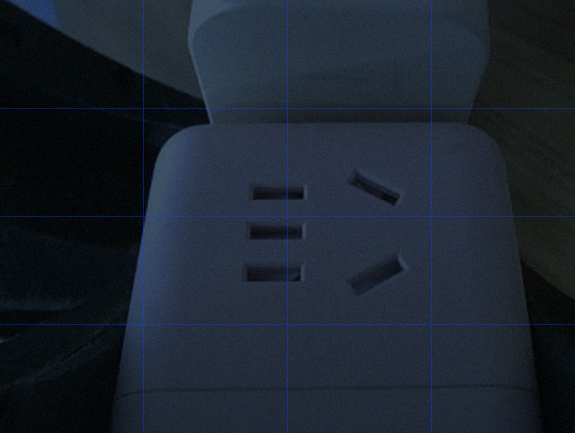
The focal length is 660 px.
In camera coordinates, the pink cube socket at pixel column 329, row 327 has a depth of 0.091 m.
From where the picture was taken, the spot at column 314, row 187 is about 0.101 m away.
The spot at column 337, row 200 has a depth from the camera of 0.099 m.
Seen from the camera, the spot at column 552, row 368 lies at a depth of 0.082 m.
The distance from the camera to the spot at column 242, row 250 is 0.098 m.
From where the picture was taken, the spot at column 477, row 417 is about 0.083 m away.
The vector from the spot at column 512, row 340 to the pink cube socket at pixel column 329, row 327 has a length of 0.025 m.
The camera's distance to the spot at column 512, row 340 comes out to 0.088 m.
